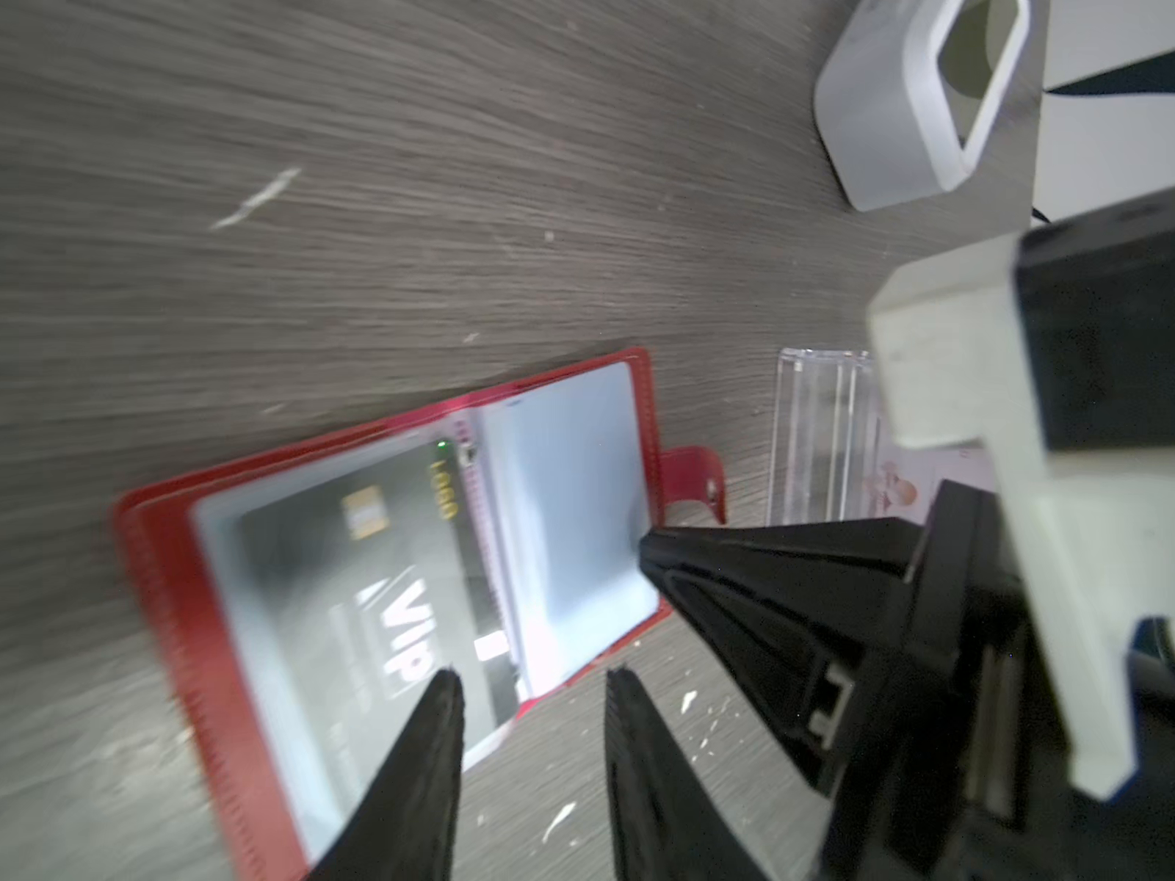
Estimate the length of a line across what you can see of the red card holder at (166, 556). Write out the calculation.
Physical size ≈ 14.9 cm
Edge pixels: (177, 698), (651, 526)
Size in pixels = √((651 - 177)² + (698 - 526)²) = 504 px
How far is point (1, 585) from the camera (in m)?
0.092
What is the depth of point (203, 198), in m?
0.105
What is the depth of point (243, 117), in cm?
10.8
